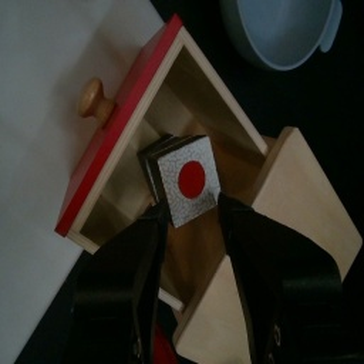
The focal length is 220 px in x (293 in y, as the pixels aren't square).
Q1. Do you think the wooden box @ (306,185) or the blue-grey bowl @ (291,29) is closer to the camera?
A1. The nearer one is the wooden box.

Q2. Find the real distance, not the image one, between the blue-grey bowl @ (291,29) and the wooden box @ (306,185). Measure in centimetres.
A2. Just about 14.5 cm.

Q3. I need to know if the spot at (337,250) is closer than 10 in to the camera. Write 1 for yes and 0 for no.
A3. 1

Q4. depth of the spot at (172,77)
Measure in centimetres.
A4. Close to 18.7 cm.

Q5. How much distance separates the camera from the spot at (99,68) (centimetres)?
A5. That's 19.2 cm.

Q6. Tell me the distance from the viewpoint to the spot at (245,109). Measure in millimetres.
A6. Roughly 262 mm.

